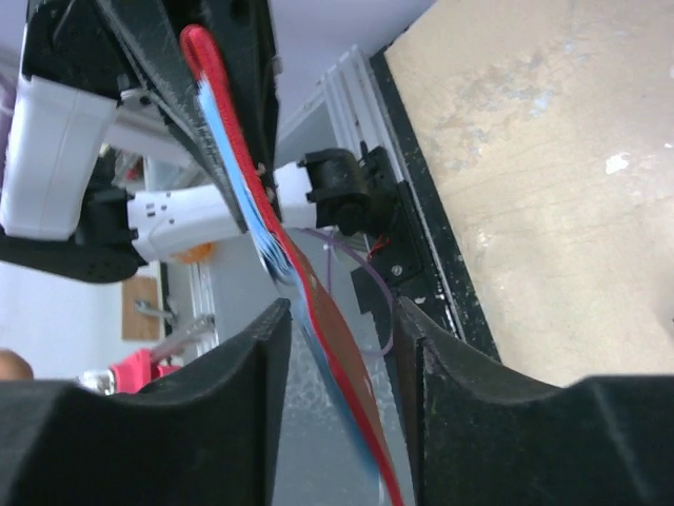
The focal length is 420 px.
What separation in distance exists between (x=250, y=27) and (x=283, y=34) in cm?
52.6

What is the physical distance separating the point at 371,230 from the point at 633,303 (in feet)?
0.983

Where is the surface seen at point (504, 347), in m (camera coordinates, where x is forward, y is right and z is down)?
(0.444, 0.174, 0.096)

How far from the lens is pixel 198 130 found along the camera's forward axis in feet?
0.520

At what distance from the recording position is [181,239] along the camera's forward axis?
43.7cm

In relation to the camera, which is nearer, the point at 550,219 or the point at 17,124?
the point at 17,124

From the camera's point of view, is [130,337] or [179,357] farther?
[130,337]

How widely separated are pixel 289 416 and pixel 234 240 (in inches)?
14.48

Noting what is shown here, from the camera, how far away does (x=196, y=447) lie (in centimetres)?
5.8

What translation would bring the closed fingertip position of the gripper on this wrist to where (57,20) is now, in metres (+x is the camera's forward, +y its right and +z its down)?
(0.071, -0.154, -0.144)

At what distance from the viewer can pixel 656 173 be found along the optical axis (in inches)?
14.56

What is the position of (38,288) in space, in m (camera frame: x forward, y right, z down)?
(2.353, -1.761, 0.171)

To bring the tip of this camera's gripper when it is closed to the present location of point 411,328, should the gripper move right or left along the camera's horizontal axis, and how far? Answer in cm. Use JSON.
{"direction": "right", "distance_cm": 1.9}

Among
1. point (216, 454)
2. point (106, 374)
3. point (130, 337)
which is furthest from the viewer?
point (130, 337)

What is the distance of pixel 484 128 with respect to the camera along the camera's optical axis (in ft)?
1.623

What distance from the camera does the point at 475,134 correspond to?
503 mm

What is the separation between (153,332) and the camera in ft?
8.908

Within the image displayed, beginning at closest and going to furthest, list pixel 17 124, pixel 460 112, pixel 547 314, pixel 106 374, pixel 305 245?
pixel 17 124 → pixel 547 314 → pixel 460 112 → pixel 305 245 → pixel 106 374

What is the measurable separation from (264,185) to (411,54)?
20.37 inches

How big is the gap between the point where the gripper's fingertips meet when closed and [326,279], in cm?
48.7

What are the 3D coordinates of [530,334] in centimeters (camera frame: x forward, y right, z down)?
(42.8, 19.4, 7.9)

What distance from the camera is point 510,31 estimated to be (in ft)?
1.601

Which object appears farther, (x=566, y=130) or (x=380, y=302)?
(x=380, y=302)

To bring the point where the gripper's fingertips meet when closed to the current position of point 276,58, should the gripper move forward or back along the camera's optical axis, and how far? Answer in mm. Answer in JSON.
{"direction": "forward", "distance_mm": 58}

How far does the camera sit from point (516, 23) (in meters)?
0.484

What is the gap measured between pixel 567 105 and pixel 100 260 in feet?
1.651

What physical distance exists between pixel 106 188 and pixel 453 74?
438mm
